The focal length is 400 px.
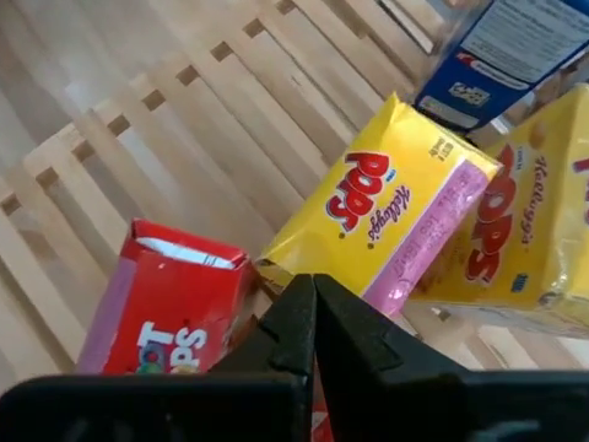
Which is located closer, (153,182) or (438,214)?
(438,214)

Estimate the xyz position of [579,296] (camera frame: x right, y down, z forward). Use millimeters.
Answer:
(76, 20, 110)

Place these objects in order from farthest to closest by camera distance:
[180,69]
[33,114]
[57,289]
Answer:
[33,114]
[180,69]
[57,289]

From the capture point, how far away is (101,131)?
0.240 meters

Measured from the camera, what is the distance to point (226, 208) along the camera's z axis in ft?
0.774

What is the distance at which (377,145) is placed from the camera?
0.427 feet

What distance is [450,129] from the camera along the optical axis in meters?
0.242

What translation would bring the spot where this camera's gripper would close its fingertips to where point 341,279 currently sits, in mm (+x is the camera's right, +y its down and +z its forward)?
(8, -2, 9)

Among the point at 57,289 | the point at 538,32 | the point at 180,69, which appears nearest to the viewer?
the point at 538,32

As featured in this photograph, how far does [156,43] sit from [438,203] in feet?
1.355

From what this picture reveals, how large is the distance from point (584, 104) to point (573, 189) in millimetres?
30

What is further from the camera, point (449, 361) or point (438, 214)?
point (438, 214)

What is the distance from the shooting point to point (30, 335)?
218 millimetres

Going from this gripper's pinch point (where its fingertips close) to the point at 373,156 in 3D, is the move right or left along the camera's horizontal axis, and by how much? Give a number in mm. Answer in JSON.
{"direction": "right", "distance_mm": 20}

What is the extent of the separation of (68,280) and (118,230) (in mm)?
41

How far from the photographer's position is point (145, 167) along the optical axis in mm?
238

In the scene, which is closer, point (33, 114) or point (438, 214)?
point (438, 214)

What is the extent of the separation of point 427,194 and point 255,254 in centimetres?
12.6

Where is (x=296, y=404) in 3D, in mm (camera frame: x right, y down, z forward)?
(0, 17, 36)

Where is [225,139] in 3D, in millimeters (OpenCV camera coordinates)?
(-43, -50, 244)

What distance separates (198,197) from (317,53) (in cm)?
11.9

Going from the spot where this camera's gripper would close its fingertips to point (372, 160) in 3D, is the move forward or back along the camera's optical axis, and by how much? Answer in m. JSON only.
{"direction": "forward", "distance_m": 0.019}

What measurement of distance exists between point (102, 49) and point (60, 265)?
305mm

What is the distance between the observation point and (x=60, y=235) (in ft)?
0.751

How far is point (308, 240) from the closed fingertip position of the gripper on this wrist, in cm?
1.8

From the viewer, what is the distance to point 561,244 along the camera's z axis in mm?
115

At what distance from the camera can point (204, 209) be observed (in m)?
0.235
